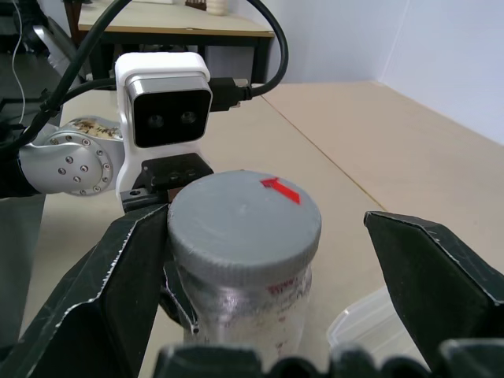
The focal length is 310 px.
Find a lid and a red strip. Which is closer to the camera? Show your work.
Lid: at (242, 231), depth ~ 9.2 cm
Red strip: at (270, 183), depth ~ 11.4 cm
Comparison: 9.2 < 11.4
Closer to the camera: lid
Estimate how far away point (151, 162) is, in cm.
18.4
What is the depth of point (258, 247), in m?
0.09
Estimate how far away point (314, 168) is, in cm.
49.5
